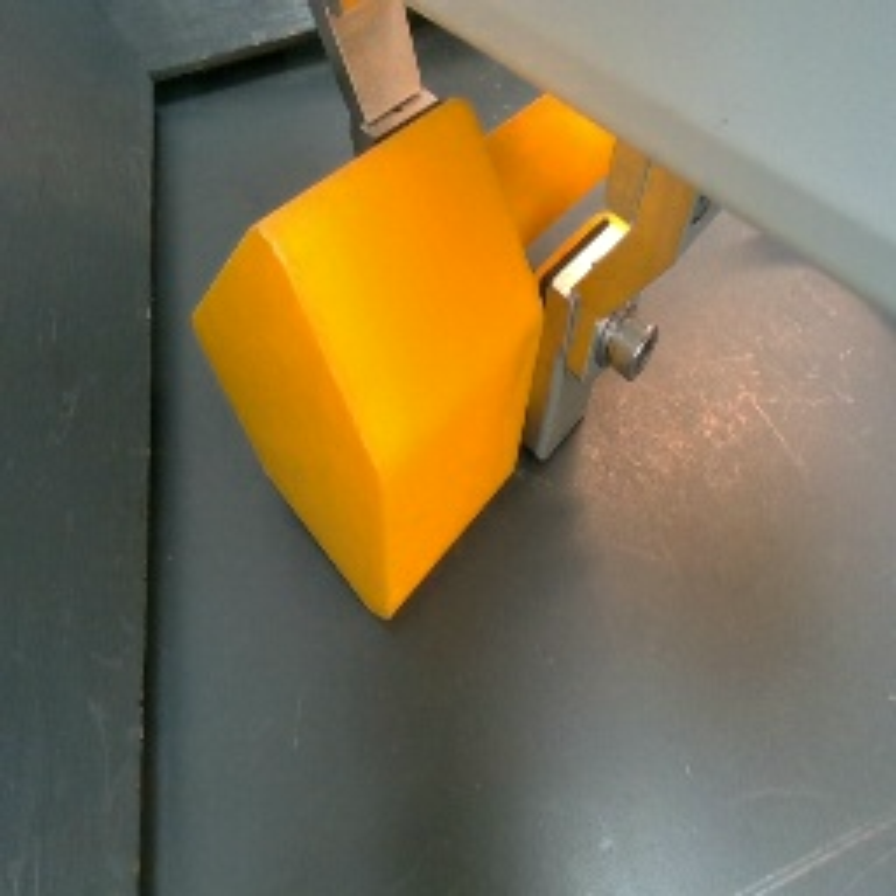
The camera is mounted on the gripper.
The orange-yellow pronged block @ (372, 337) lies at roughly 94 mm from the camera.
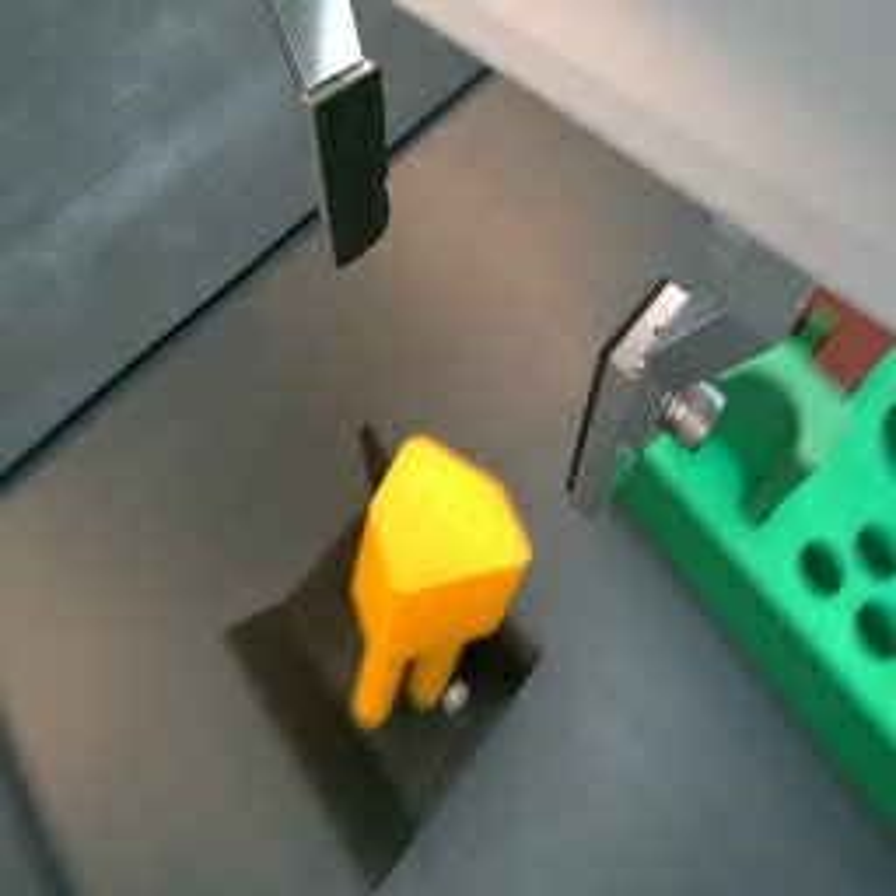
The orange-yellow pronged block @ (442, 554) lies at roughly 214 mm from the camera.
